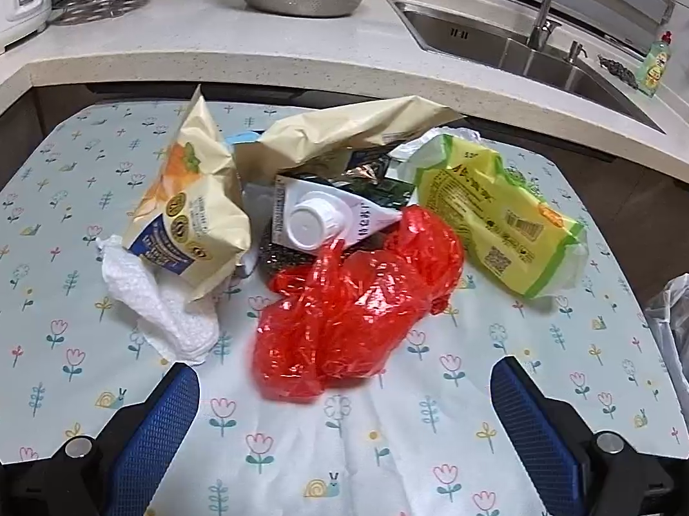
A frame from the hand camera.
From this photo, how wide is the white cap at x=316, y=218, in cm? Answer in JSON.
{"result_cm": 2.6}
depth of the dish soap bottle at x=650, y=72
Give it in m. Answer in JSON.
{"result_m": 0.810}
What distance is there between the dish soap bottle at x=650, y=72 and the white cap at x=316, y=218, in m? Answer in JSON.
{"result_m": 1.202}
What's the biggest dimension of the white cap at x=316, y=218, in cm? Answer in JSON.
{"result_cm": 3.7}
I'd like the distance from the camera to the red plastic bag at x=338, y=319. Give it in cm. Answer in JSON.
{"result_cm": 19.6}
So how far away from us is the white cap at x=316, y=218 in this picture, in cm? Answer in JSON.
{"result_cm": 21.8}
